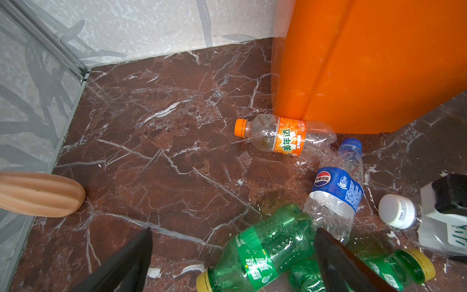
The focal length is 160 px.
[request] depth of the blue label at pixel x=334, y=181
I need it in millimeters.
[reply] 228 millimeters
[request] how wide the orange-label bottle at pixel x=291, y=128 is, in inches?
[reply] 1.6 inches
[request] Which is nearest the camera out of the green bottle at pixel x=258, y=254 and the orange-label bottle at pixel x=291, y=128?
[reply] the green bottle
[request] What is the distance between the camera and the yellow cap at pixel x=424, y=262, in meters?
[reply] 0.187 meters
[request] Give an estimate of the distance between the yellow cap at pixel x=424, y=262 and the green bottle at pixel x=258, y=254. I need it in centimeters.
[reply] 18.9 centimeters
